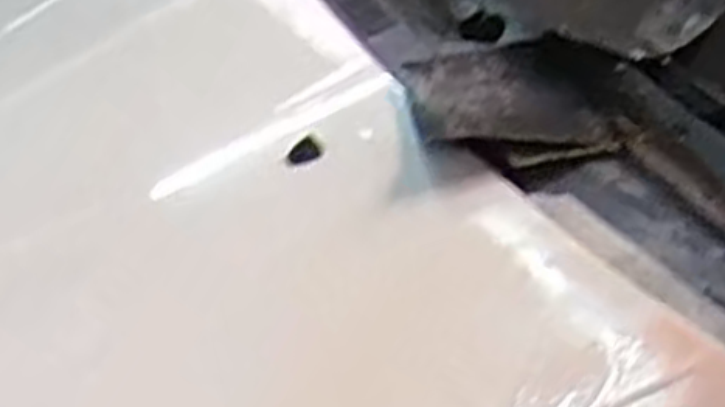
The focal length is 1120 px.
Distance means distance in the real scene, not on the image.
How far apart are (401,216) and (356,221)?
3.1 centimetres

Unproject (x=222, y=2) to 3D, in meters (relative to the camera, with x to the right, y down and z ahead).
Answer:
(-0.117, -0.169, 0.977)

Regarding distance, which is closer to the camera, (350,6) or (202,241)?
(202,241)

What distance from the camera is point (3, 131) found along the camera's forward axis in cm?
91.0

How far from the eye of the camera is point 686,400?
486 mm

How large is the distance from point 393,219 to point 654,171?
16.4 centimetres

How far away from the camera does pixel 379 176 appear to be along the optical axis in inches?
27.41

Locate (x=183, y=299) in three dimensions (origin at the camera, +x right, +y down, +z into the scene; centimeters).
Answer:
(-10.9, 5.9, 70.2)

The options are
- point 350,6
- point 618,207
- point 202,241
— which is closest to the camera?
point 618,207

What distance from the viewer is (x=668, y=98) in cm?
67.7

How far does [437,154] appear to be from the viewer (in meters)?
0.683

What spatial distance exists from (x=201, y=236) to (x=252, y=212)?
0.036m

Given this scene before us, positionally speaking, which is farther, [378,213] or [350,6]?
[350,6]

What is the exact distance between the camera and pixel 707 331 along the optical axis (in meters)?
0.523

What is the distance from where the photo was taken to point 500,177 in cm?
65.8

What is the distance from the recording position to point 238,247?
2.323 feet

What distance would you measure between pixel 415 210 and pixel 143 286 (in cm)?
17.9

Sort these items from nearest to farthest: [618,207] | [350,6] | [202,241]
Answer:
[618,207], [202,241], [350,6]

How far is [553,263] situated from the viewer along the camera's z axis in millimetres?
589

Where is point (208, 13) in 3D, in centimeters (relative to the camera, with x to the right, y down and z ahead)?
(-12.8, -15.9, 97.3)

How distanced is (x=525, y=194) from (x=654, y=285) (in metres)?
0.106

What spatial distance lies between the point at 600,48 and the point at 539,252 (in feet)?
0.576

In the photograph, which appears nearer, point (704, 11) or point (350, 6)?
point (704, 11)
